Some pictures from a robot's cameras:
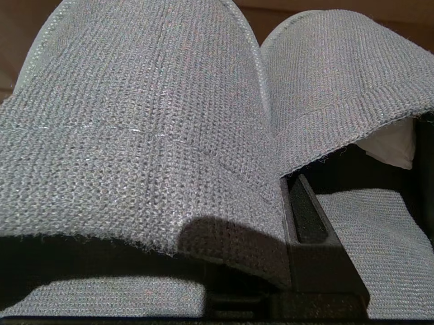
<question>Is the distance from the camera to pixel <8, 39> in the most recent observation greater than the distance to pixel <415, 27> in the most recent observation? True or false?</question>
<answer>False.</answer>
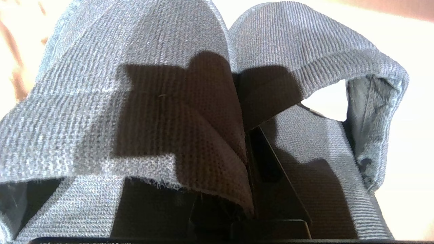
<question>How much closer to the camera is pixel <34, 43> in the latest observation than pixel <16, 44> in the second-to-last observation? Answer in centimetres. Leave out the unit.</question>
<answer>31.2</answer>
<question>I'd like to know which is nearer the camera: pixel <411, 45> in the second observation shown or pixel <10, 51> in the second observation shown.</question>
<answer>pixel <411, 45> in the second observation shown</answer>
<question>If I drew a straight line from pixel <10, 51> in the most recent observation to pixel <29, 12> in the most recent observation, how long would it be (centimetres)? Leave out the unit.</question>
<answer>9.4</answer>
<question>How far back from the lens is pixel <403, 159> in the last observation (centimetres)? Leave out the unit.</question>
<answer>45.0</answer>
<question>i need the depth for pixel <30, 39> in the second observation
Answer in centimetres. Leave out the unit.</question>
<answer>42.5</answer>
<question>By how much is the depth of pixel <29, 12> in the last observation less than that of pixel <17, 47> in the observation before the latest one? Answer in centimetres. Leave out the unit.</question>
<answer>33.8</answer>
